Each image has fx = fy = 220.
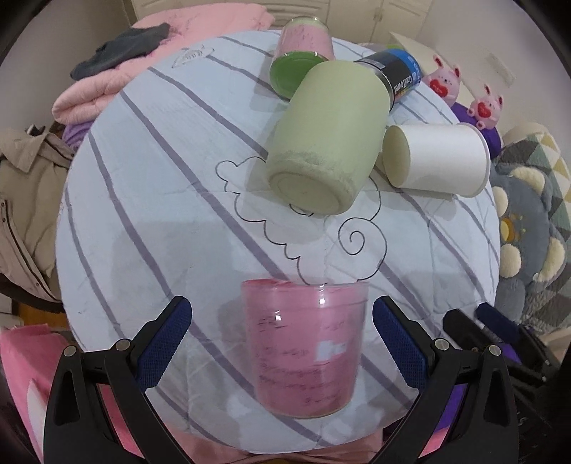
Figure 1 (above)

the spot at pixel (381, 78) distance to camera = 5.7 inches
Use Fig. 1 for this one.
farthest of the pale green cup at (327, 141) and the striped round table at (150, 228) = the striped round table
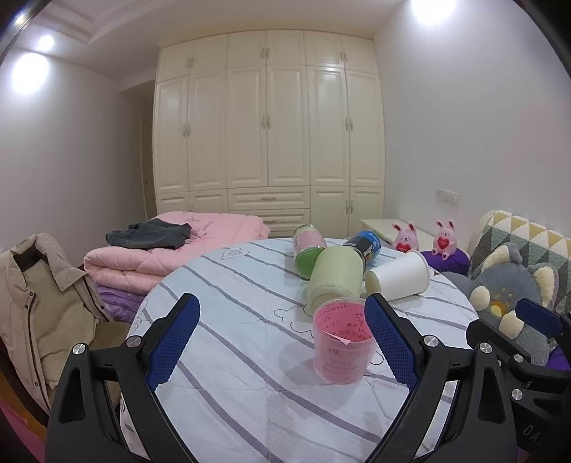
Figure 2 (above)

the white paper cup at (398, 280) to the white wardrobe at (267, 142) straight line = 74.7 inches
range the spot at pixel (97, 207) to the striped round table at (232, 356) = 118.5 inches
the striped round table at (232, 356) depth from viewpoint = 8.1 inches
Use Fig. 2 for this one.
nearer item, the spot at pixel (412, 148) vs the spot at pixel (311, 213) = the spot at pixel (412, 148)
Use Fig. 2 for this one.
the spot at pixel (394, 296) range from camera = 10.9 inches
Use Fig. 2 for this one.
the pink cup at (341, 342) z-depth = 5.8 inches
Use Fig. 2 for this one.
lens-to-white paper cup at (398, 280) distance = 10.8 inches
